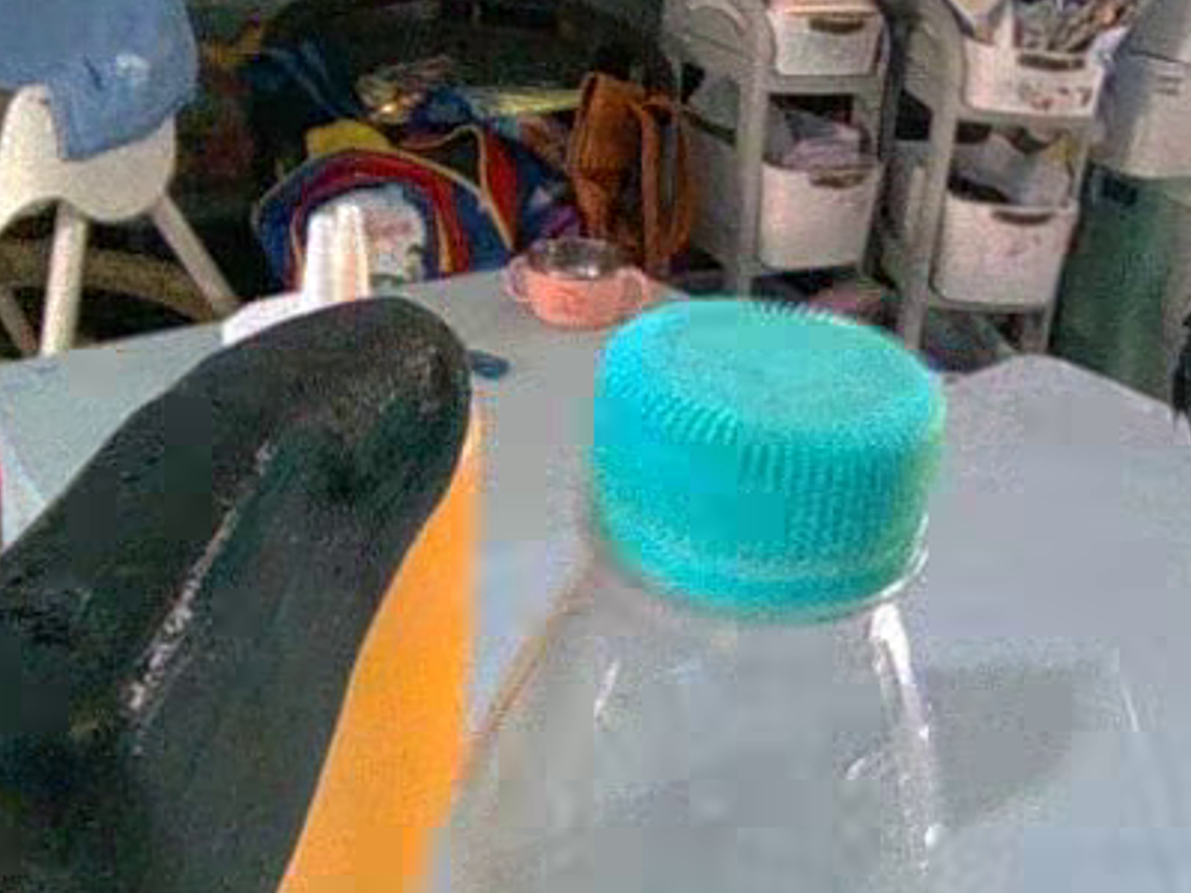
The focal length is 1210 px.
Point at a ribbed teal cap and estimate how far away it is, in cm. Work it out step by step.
Pixel: (765, 455)
Edge pixels: (593, 445), (935, 479)
Span in the image = √((935 − 593)² + (479 − 445)²) = 344 px
Actual span ≈ 2.7 cm
Depth = focal length × actual span ÷ span in the image = 1210 × 2.7 ÷ 344 = 9.5 cm
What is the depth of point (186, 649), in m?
0.061
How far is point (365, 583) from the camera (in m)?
0.083
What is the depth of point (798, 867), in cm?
10.6
